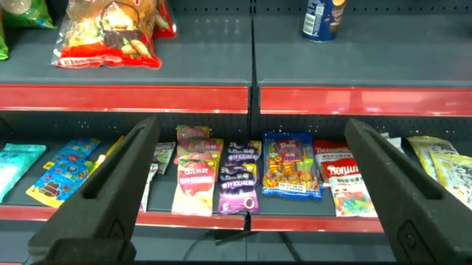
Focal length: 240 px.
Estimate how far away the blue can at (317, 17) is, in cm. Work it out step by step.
Real size ≈ 6.3 cm
Edges: (304, 15), (340, 22)
Apparent size = √((340 - 304)² + (22 - 15)²) = 37 px
Distance from the camera = focal length × real size / apparent size = 240 × 6.3 / 37 = 40.9 cm
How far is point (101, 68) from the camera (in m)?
0.393
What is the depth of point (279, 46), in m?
0.446
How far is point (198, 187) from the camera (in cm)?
66.4
